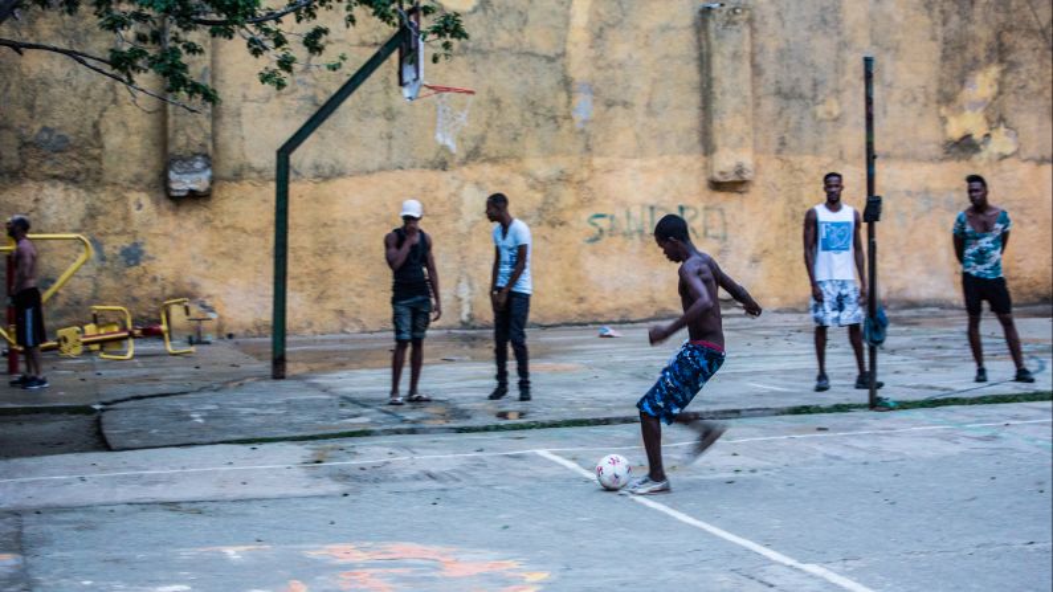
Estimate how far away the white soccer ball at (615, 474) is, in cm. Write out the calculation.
Edges: (612, 453), (612, 491)
Real size ≈ 21.7 cm
Size in pixels = 491 - 453 = 38 px
Focal length ≈ 1310 px
Depth = focal length * real size / size in pixels = 1310 * 21.7 / 38 = 748.1 cm
